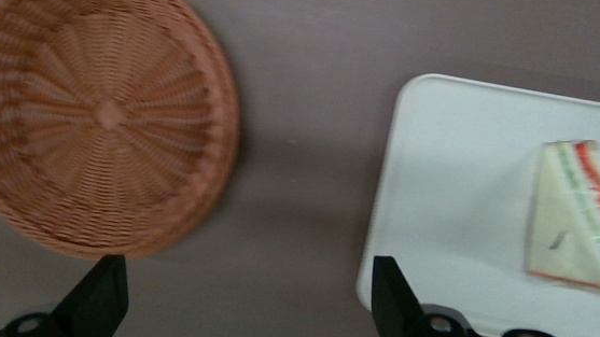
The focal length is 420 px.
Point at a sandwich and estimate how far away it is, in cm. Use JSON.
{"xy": [578, 219], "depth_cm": 36.6}
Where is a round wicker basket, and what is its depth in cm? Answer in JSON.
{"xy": [98, 111], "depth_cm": 45.1}
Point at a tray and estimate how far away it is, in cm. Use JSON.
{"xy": [454, 186], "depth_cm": 43.5}
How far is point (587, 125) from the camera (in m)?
0.415
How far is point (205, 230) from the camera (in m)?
0.468
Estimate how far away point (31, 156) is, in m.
0.464
